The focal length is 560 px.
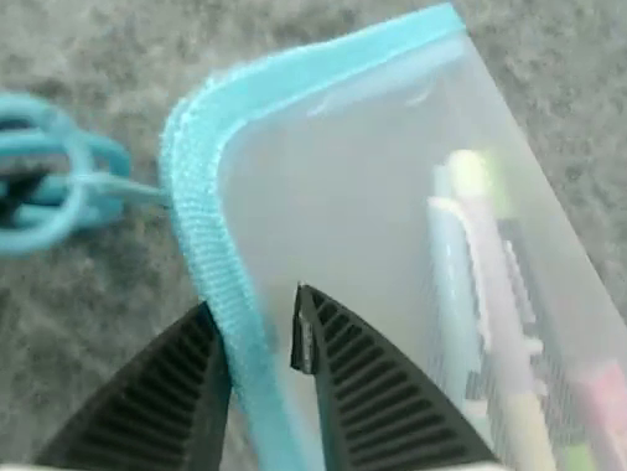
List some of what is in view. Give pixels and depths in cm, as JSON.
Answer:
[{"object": "pens", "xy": [493, 304], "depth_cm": 19.3}]

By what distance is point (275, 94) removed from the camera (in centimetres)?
17.4

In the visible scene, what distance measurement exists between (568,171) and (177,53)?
0.149 metres

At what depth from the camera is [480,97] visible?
0.667 feet

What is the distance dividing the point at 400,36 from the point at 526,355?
0.394ft

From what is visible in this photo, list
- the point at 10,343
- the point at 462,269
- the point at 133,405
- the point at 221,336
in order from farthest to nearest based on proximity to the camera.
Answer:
the point at 462,269 → the point at 10,343 → the point at 221,336 → the point at 133,405

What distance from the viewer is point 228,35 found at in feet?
0.603

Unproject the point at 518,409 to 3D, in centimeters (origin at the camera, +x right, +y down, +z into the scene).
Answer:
(6.9, 5.9, 19.1)

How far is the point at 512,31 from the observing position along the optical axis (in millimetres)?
213

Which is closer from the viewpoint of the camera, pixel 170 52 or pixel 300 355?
pixel 300 355

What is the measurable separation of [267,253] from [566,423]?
120mm

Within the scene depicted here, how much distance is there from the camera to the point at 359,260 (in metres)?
0.183

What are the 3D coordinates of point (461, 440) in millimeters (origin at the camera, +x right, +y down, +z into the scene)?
(22, 30, 84)

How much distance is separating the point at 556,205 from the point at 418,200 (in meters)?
0.060

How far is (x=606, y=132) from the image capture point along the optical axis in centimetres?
22.0

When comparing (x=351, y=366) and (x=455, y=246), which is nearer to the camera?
(x=351, y=366)

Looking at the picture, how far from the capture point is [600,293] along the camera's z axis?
21.1cm

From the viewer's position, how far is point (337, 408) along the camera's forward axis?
93mm
